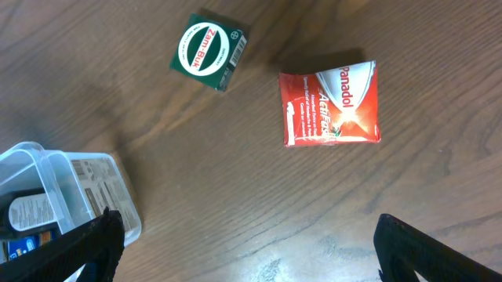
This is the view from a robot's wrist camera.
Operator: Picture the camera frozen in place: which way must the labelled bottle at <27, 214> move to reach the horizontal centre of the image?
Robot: Right
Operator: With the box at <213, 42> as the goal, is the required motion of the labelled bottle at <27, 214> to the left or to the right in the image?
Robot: Right
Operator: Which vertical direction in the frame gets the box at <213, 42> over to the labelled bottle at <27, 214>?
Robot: Down
